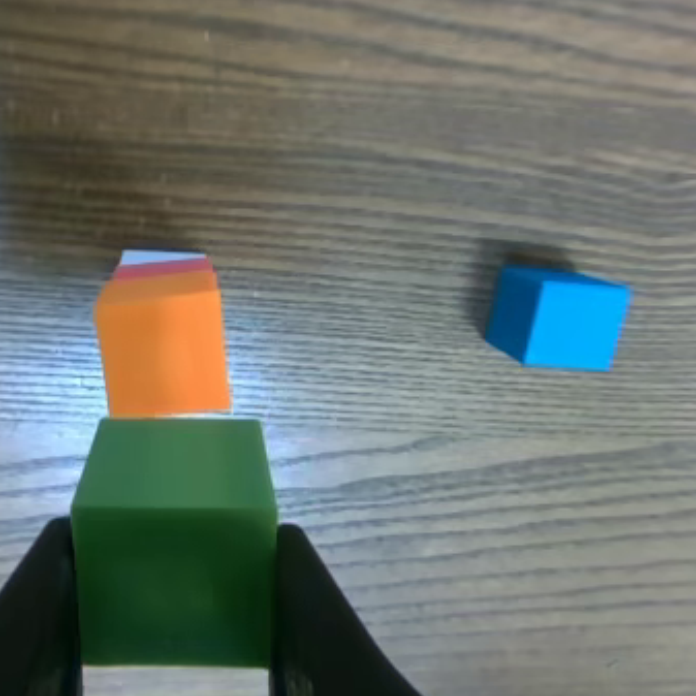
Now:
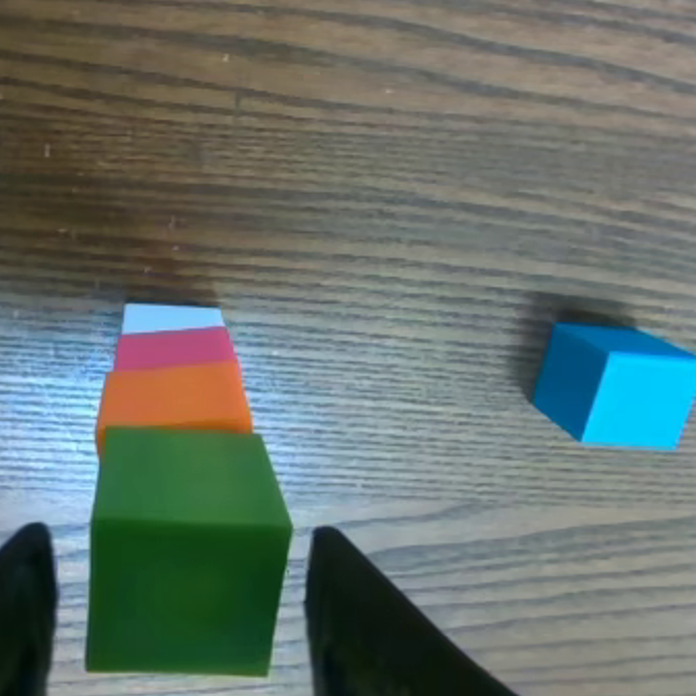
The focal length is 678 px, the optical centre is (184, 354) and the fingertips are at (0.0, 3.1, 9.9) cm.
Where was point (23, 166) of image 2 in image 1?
[35, 130]
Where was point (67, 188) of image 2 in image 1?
[72, 149]
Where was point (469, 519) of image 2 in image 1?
[436, 451]
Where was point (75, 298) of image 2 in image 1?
[79, 246]
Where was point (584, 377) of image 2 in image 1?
[529, 314]
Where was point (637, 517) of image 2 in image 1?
[588, 449]
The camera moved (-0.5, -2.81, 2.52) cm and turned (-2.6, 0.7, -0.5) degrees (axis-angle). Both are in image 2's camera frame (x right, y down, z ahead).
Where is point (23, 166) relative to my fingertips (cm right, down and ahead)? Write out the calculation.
Same point in image 1: (35, 130)
Lens distortion: small
Corrected for the turn = (35, 130) rotated by (2.6, -0.7, 0.5) degrees = (26, 93)
Shift in y = 93 - 166 = -73 px
Pixels from centre = 93 - 354 = -261 px
Depth = (focal length * move down - pixels from centre * move ahead) / shift = (678 * (-2.81) - (-261) * 2.52) / (-73) = (-1905.18 - (-657.72)) / (-73) = -1247.46 / (-73) = 17.1 cm
Right of the camera = (x - centre x) * depth / focal length = (23 - 184) * 17.1 / 678 = -4.1 cm
Down from the camera = (y - centre y) * depth / focal length = (166 - 354) * 17.1 / 678 = -4.7 cm
From the fingertips = (right, down, depth) - fingertips = (-4.1, -4.7, 17.1) - (0.0, 3.1, 9.9) = (-4.1, -7.8, 7.2) cm
Between the fingers? no
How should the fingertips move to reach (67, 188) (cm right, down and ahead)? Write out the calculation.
Same point in image 1: (72, 149)
Lens distortion: small
Corrected for the turn = (72, 149) rotated by (2.6, -0.7, 0.5) degrees = (64, 113)
Shift in y = 113 - 188 = -75 px
Pixels from centre = 113 - 354 = -241 px
Depth = (focal length * move down - pixels from centre * move ahead) / shift = (678 * (-2.81) - (-241) * 2.52) / (-75) = (-1905.18 - (-607.32)) / (-75) = -1297.86 / (-75) = 17.3 cm
Right of the camera = (x - centre x) * depth / focal length = (67 - 184) * 17.3 / 678 = -3.0 cm
Down from the camera = (y - centre y) * depth / focal length = (188 - 354) * 17.3 / 678 = -4.2 cm
From the fingertips = (right, down, depth) - fingertips = (-3.0, -4.2, 17.3) - (0.0, 3.1, 9.9) = (-3.0, -7.3, 7.4) cm
Between the fingers? no
